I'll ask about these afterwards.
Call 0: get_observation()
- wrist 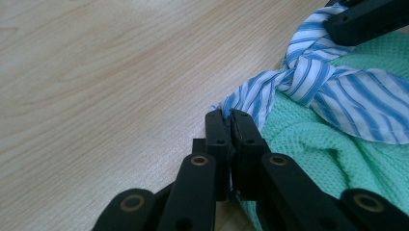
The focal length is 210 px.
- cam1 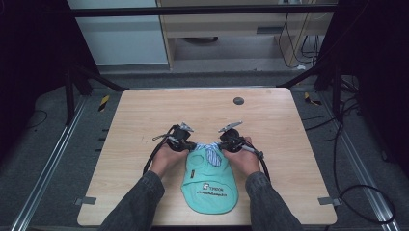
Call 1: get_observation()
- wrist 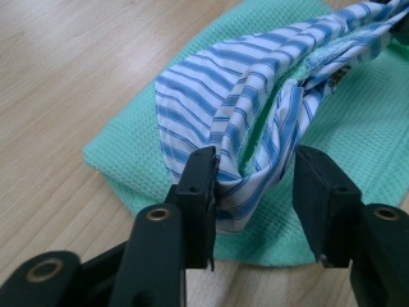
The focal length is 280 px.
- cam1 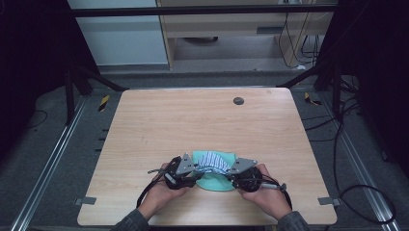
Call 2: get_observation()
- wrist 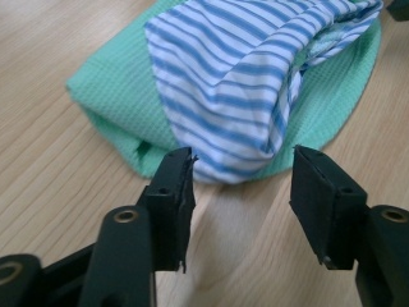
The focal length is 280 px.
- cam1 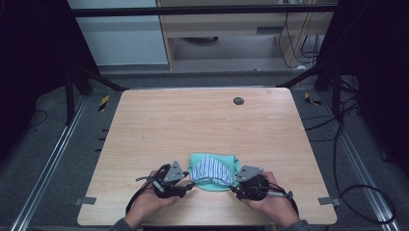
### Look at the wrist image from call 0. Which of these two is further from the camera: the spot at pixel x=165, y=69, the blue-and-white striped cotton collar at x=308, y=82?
the spot at pixel x=165, y=69

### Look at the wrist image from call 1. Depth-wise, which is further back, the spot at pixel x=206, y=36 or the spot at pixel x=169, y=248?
the spot at pixel x=206, y=36

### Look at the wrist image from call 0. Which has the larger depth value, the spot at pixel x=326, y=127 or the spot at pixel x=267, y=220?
the spot at pixel x=326, y=127

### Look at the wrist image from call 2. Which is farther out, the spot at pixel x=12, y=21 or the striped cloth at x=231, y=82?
the spot at pixel x=12, y=21

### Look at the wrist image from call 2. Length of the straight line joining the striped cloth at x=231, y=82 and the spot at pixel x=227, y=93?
roughly 0.2 in

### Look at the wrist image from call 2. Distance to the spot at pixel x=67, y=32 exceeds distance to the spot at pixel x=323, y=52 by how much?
roughly 3.0 in

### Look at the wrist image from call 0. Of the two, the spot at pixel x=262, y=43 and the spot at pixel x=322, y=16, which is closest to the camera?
the spot at pixel x=322, y=16

